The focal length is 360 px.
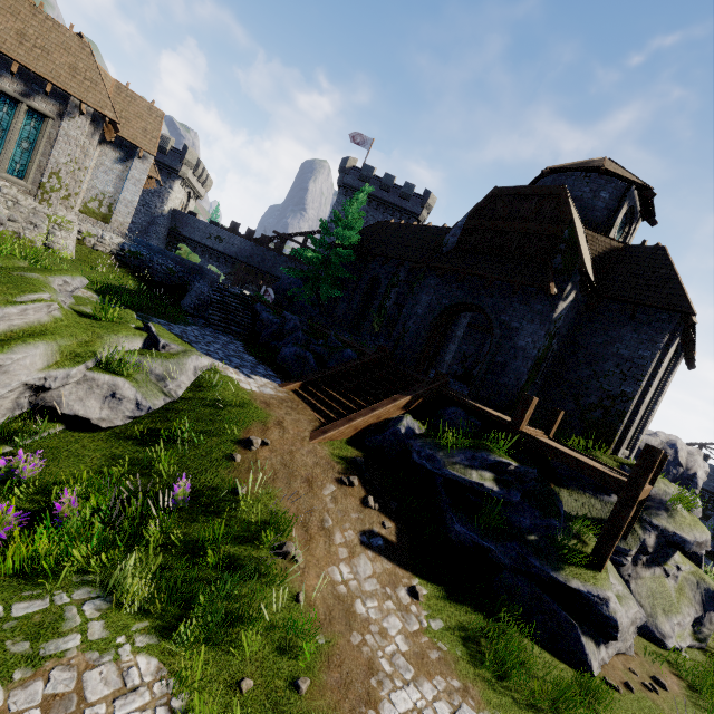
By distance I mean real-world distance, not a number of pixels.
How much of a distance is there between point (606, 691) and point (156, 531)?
868 cm

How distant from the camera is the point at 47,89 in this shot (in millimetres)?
17125

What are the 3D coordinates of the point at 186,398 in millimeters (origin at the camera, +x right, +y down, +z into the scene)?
(-4386, 1078, 9203)

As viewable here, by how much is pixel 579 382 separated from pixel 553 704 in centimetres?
1120

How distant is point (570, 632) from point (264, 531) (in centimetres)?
702

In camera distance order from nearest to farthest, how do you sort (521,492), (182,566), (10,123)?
(182,566) → (521,492) → (10,123)

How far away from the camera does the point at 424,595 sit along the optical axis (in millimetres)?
7633

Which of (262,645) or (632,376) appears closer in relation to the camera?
(262,645)

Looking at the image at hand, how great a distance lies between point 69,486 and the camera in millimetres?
6266

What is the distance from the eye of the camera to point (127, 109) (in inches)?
883

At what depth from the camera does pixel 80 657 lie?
162 inches

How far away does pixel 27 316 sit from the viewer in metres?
7.41

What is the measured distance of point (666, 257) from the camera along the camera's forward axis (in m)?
14.6

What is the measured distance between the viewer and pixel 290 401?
11.1 m

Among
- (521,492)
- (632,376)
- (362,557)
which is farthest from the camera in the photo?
(632,376)

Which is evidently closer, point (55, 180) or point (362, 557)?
point (362, 557)

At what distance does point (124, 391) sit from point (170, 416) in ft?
3.84

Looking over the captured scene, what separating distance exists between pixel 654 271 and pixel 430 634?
51.1 ft

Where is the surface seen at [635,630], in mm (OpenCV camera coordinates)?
(7084, 6971, 9086)

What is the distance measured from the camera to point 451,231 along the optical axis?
1695 centimetres

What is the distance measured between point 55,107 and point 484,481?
2577 centimetres

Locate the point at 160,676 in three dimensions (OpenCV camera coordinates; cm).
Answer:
(-237, 385, 430)

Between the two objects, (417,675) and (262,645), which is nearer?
(262,645)
